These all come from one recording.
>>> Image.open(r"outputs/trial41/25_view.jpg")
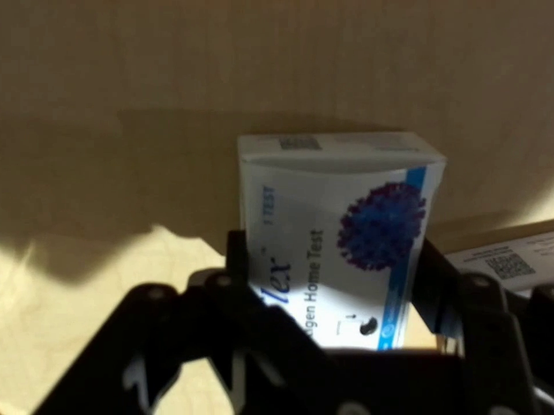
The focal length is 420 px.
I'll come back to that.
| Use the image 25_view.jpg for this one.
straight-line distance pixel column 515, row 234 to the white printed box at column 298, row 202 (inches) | 4.4 |
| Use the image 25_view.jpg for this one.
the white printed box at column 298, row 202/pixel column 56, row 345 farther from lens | pixel column 56, row 345 |
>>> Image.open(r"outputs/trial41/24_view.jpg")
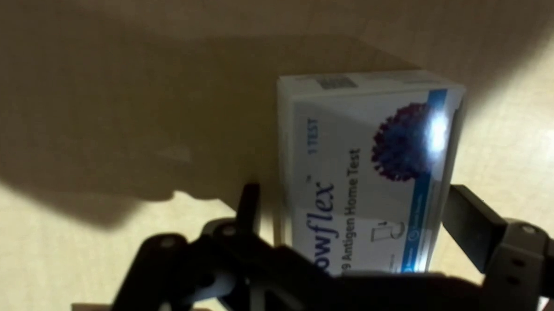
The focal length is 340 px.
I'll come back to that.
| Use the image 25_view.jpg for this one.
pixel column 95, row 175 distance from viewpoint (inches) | 6.2 |
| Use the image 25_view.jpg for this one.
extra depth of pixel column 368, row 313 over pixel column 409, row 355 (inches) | 2.1 |
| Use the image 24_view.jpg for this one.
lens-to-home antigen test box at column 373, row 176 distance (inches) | 5.4 |
